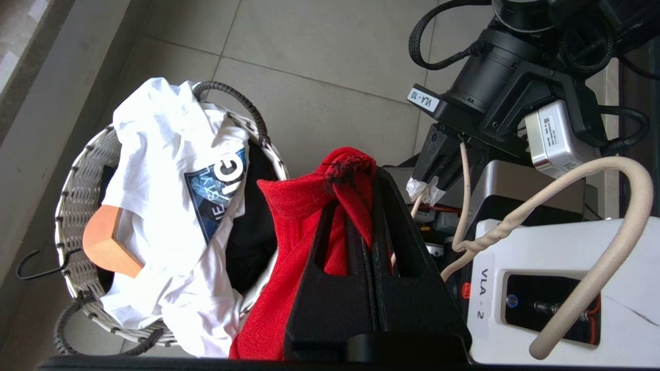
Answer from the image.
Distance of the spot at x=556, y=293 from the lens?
42.2 centimetres
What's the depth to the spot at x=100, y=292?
51.7 centimetres
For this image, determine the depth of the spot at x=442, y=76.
102.9 centimetres
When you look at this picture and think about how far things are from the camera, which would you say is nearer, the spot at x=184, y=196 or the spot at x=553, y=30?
the spot at x=553, y=30
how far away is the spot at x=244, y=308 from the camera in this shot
51.8 centimetres
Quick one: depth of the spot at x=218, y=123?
53.2 centimetres
